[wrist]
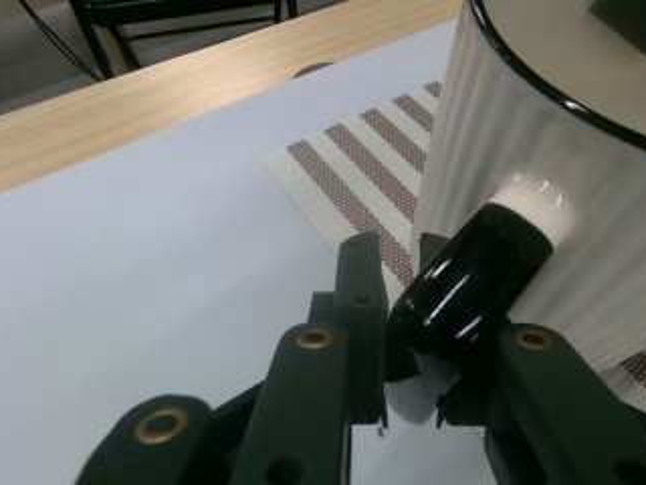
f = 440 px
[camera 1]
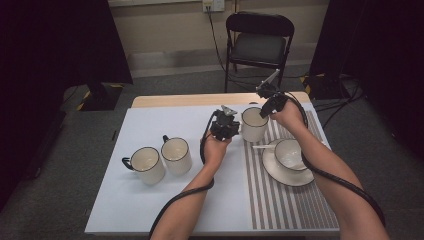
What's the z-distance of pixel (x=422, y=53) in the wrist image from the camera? 27.4 cm
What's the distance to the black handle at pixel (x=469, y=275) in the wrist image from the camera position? 6.9 cm
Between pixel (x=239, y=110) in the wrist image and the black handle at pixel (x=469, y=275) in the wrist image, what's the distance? 20.9 cm
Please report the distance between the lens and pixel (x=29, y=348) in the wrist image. 17.4 cm
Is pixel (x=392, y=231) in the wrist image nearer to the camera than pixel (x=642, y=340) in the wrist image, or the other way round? pixel (x=642, y=340) in the wrist image
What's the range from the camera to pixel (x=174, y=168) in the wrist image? 22.5 cm
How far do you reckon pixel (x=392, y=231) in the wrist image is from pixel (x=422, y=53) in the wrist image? 14.3 cm
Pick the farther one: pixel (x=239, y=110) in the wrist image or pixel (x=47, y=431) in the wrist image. pixel (x=239, y=110) in the wrist image
